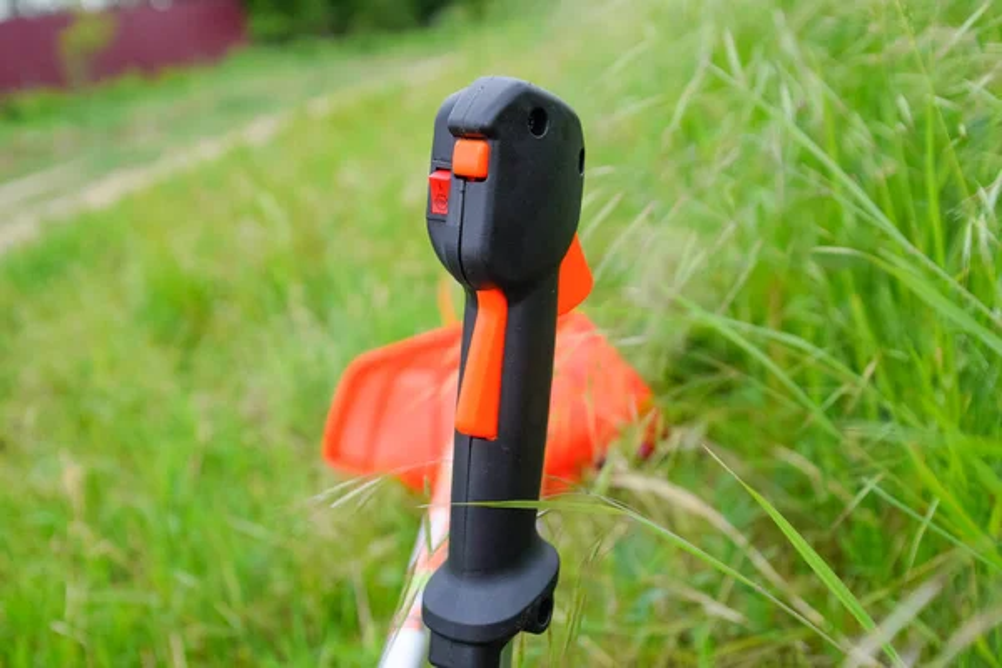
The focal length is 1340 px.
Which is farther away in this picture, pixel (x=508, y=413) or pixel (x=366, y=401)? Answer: Pixel (x=366, y=401)
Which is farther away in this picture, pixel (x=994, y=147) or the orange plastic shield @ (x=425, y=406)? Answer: The orange plastic shield @ (x=425, y=406)
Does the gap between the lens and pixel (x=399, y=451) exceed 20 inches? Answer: Yes
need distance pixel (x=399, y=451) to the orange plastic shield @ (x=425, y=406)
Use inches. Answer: 1.8 inches
